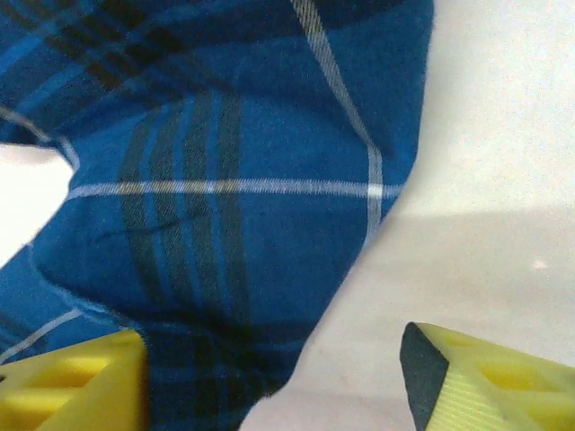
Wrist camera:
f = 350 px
finger-to-plaid cloth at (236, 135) gap (centimetres): 6.0
